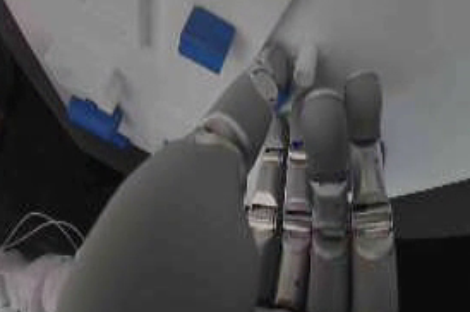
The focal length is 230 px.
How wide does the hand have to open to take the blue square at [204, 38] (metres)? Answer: 0.021 metres
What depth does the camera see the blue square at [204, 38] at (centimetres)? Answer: 9.1 centimetres
